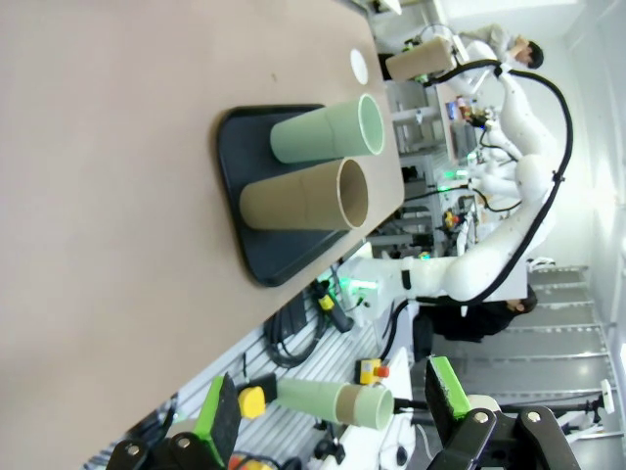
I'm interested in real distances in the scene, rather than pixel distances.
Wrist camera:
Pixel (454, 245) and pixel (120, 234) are 2.4 m apart.
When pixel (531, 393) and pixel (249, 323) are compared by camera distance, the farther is pixel (531, 393).
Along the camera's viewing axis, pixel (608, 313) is 3.4 m out.
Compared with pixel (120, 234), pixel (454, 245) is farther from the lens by 2.1 m.
